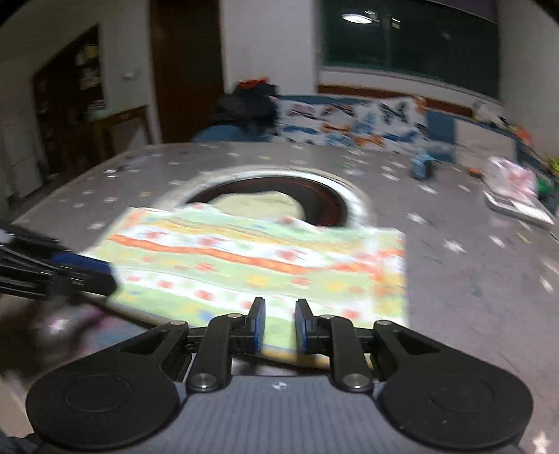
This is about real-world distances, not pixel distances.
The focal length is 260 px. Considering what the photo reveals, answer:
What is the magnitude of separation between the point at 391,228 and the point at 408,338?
0.783ft

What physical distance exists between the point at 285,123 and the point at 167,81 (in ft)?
4.89

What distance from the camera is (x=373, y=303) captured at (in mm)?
187

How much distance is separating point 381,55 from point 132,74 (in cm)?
269.5

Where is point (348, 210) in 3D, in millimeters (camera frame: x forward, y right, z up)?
(333, 90, 43)

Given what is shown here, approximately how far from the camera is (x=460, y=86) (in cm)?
190.1

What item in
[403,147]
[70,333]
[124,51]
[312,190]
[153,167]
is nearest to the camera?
[70,333]

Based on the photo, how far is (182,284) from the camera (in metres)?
0.20

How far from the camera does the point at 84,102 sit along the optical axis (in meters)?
2.40

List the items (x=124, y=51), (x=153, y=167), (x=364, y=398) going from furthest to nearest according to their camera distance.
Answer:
(x=124, y=51)
(x=153, y=167)
(x=364, y=398)

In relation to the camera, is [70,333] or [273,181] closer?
[70,333]

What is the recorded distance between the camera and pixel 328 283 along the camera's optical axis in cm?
20.3

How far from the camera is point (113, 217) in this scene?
0.34m

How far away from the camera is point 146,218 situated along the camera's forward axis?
0.929ft

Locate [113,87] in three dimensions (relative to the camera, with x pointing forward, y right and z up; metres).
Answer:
(2.191, -1.999, 1.857)

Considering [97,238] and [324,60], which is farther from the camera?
[324,60]

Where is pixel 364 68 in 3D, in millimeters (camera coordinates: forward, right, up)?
(2104, 851, 1766)

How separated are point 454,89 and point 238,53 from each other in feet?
6.92

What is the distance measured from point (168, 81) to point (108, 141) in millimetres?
1098

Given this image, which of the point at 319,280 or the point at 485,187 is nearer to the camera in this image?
the point at 319,280

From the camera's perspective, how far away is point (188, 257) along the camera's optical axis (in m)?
0.22

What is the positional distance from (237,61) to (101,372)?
2.45 metres

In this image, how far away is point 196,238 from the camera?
248mm
